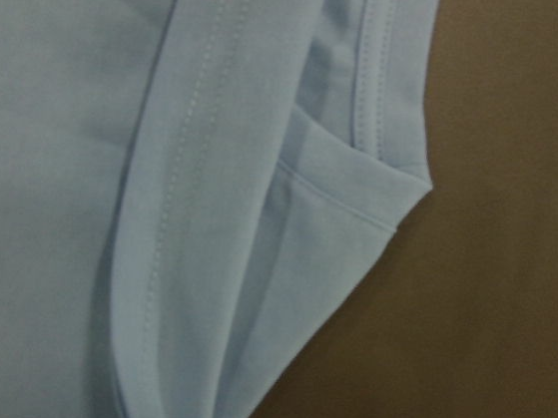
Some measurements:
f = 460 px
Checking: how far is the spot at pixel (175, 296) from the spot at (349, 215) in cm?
Roughly 6.0 cm
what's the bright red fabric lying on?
the fabric is actually light blue, and it's lying on a plain brown surface.
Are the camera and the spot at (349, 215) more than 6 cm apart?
Yep
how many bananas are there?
none, zero bananas
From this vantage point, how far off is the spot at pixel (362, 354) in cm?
Roughly 15.0 cm
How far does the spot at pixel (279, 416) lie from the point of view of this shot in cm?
Roughly 14.5 cm
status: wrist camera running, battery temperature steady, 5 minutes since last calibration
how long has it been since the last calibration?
it's been 5 minutes since the last calibration.
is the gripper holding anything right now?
no gripper fingers are visible in the photo, so i can't see it holding or touching anything.
